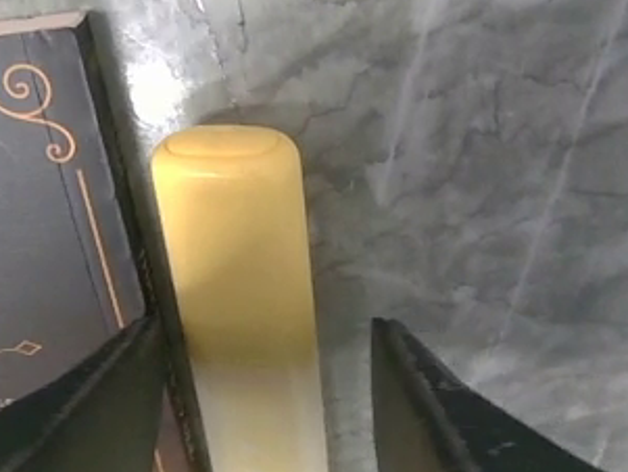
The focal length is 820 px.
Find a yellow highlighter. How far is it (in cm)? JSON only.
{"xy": [226, 180], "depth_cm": 12.6}
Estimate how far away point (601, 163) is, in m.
0.14
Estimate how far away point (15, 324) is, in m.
0.15
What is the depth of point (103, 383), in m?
0.11
